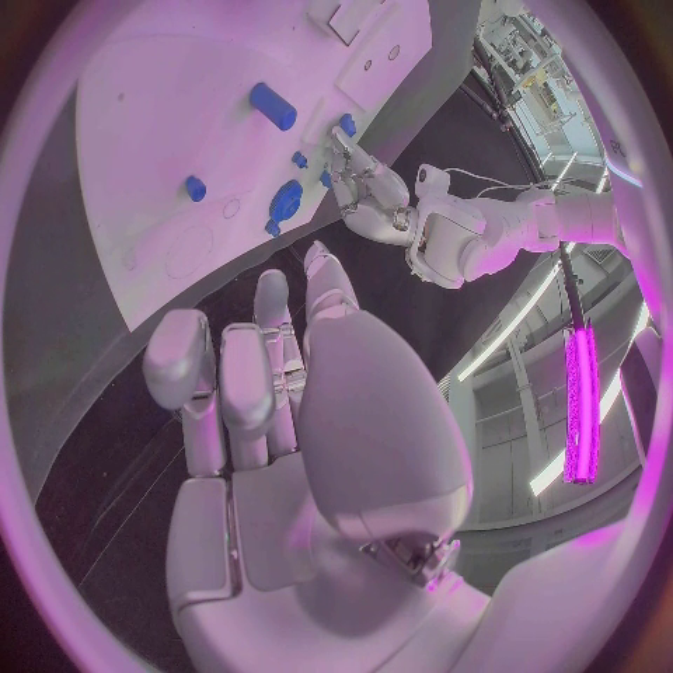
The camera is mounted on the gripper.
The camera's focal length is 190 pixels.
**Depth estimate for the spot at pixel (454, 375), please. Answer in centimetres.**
around 197.8 centimetres

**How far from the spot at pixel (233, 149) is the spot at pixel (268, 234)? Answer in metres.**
around 0.193 metres

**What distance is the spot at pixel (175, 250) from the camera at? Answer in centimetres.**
around 14.7 centimetres

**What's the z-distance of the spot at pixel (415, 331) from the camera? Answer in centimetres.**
around 115.6 centimetres

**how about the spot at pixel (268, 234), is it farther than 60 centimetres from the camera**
nope

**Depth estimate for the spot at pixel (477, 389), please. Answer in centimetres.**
around 210.4 centimetres

